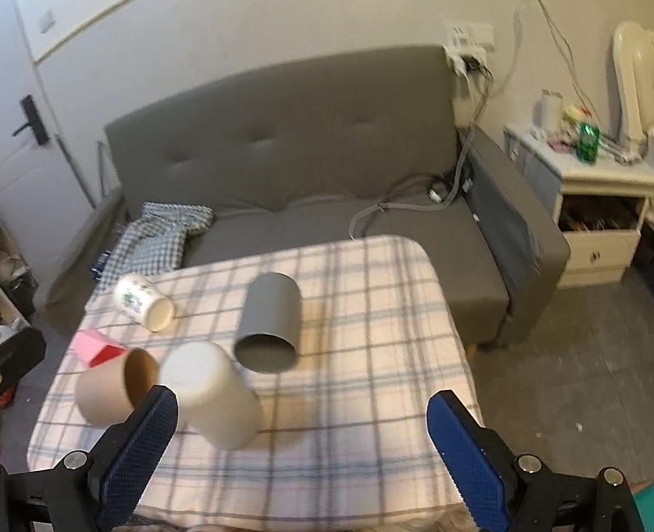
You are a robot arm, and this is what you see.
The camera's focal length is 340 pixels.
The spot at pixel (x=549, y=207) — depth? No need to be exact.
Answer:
830 millimetres.
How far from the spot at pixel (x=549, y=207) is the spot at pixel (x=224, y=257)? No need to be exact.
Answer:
My estimate is 953 millimetres.
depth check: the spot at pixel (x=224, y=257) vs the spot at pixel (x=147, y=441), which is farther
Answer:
My answer is the spot at pixel (x=224, y=257).
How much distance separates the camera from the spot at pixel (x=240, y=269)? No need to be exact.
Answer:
That's 521 millimetres.
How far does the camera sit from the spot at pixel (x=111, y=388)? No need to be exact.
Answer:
I'd say 278 millimetres.
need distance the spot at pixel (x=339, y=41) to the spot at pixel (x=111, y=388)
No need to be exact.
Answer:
About 1034 millimetres, straight-line.
